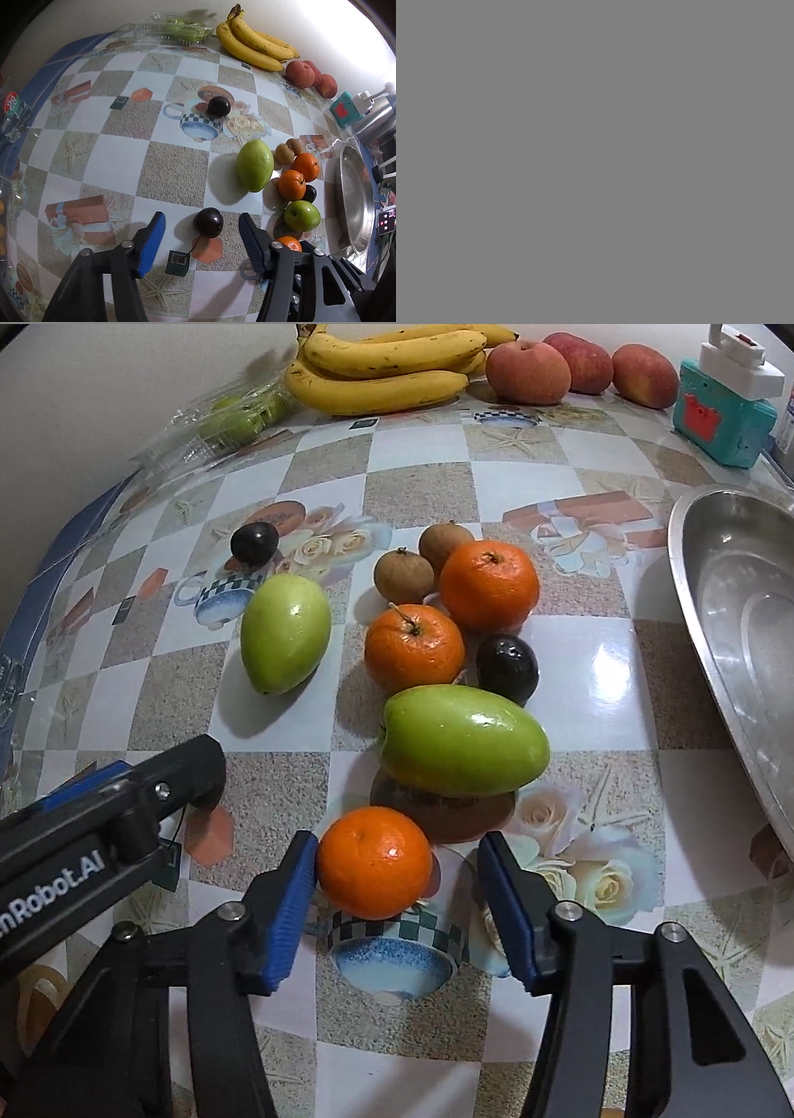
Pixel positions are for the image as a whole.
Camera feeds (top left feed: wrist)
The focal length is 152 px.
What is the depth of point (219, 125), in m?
0.179
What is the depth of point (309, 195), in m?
0.153
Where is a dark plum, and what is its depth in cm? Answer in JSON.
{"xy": [208, 222], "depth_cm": 12.3}
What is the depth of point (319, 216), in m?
0.134
